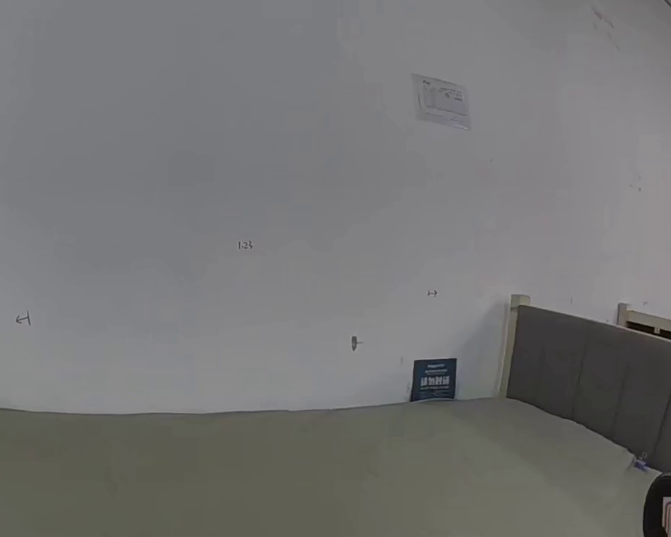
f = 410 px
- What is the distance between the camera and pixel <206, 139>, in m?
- ~1.089 meters
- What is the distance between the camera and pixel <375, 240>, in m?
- ~1.270 meters
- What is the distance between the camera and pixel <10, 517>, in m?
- ~0.419 meters
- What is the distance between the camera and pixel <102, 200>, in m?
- ~0.987 meters
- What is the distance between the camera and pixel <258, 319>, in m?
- ~1.142 meters
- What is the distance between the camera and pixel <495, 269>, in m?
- ~1.444 meters
